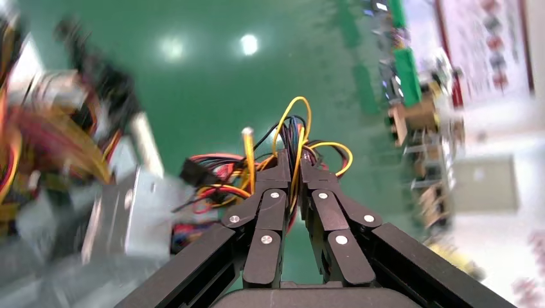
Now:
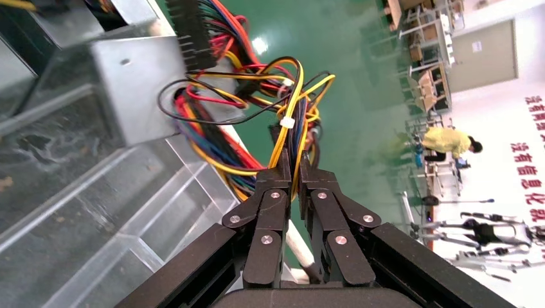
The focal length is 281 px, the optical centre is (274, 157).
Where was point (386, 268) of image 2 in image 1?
on the gripper
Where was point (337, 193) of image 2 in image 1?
on the gripper
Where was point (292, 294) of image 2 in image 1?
on the gripper
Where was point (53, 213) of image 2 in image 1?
out of view
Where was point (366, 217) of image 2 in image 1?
on the gripper
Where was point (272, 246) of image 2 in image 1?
on the gripper
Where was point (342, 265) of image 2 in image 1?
on the gripper
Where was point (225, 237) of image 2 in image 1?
on the gripper
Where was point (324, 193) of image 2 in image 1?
on the gripper
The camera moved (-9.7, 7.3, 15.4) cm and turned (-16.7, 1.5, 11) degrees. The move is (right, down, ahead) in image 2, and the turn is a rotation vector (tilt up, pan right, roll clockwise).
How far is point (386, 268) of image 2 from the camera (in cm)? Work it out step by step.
In image 1: it moves with the camera, so can't triangulate
Estimated depth ≈ 9.2 cm
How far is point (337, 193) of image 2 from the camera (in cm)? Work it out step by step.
In image 1: it moves with the camera, so can't triangulate
Estimated depth ≈ 11.9 cm
